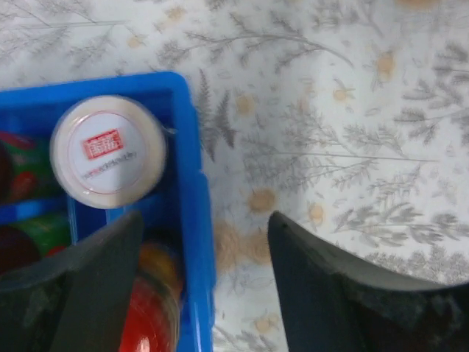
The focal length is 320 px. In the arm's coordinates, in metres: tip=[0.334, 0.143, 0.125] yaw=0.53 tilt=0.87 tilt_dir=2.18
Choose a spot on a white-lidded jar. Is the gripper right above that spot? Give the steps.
White-lidded jar: at (107, 141)
Where the gripper would land: (219, 198)
Error right in the image ≈ -0.055 m
Error up in the image ≈ 0.039 m
Image right, in the arm's axes = (cos(yaw), sin(yaw)) = (cos(0.53), sin(0.53)) = (0.863, 0.506)
Image up, in the arm's axes = (-sin(yaw), cos(yaw)) = (-0.506, 0.863)
Move = error right × image right + error up × image up = -0.055 × (0.863, 0.506) + 0.039 × (-0.506, 0.863) = (-0.067, 0.006) m
Goal = tip + move = (0.334, 0.143) + (-0.067, 0.006) = (0.267, 0.149) m
Length of the move = √((-0.067)² + 0.006²) = 0.067 m
Lined up (within 0.02 m)? 0.067 ≥ 0.02, so no
